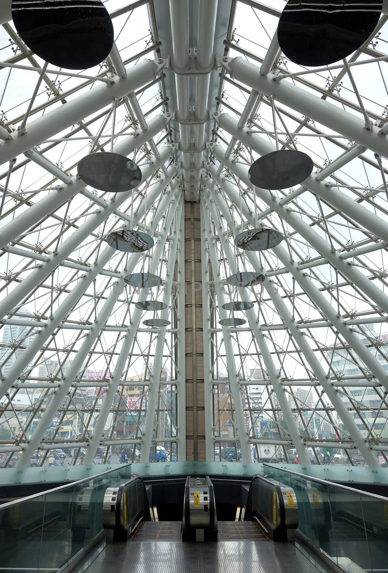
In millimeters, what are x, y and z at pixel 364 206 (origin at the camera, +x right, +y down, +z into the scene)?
(8071, -3790, 19703)

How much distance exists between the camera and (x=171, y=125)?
25.5m

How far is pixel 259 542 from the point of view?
12.0 meters

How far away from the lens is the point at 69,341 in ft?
101

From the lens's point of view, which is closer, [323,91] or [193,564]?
[193,564]

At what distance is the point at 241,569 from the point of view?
9.70m

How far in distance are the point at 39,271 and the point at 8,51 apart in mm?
9931

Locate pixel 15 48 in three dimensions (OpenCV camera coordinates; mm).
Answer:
(-5844, -7794, 13609)

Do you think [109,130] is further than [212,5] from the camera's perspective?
Yes

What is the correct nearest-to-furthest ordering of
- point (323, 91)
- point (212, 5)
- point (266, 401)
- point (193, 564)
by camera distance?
point (193, 564), point (212, 5), point (323, 91), point (266, 401)

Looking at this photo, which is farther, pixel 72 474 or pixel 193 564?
pixel 72 474

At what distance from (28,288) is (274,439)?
22.6 metres

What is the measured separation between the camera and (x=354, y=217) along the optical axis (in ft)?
58.0

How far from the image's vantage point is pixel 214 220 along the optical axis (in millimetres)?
32844

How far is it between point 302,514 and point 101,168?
11.6 metres

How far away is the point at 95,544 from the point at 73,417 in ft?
70.8

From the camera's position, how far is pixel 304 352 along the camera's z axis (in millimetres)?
26641

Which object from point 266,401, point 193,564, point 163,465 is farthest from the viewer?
point 266,401

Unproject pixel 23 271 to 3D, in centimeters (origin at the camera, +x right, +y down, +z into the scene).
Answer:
(-838, -75, 2050)

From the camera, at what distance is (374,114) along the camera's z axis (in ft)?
50.4

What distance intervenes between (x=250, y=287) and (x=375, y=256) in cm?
1119

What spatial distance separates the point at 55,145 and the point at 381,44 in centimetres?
1368

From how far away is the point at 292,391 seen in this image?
32.5 meters
